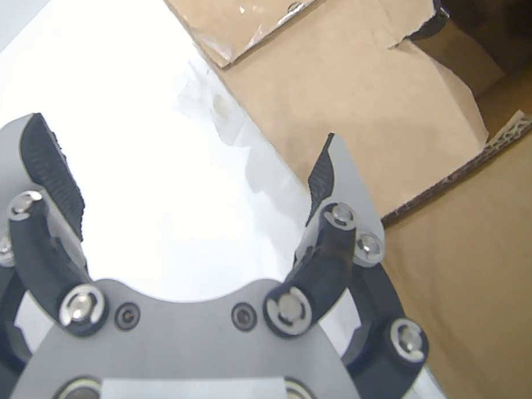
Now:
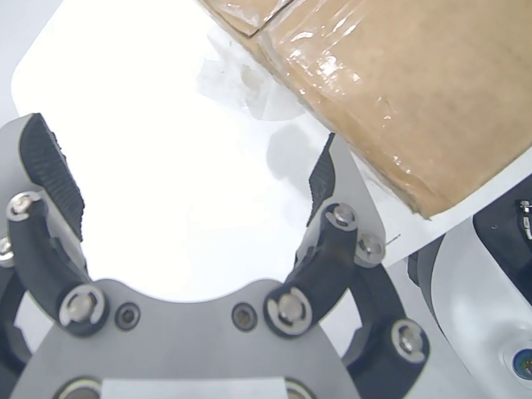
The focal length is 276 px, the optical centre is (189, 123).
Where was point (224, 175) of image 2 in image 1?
[194, 191]
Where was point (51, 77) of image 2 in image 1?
[24, 78]
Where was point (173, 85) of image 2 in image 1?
[150, 99]
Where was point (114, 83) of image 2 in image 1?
[91, 91]
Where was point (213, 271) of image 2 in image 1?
[177, 286]
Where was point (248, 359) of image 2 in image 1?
on the gripper
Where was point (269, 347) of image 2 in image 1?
on the gripper
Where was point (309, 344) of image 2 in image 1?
on the gripper
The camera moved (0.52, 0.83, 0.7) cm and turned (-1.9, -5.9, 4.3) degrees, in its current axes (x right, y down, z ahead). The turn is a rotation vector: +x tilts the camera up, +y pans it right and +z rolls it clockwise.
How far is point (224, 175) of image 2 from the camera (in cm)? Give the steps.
In image 1: (194, 191)
Lens distortion: small
With the camera's turn undone = (194, 191) rotated by (1.9, 5.9, -4.3) degrees = (227, 180)
Parallax in y = 180 - 175 = 5 px, too small to triangulate
Depth by eye: about 32.8 cm
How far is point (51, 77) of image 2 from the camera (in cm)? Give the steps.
In image 1: (24, 78)
Lens distortion: small
With the camera's turn undone = (24, 78) rotated by (1.9, 5.9, -4.3) degrees = (57, 82)
Parallax in x = 57 - 51 = 6 px, too small to triangulate
Depth by eye: about 48.8 cm
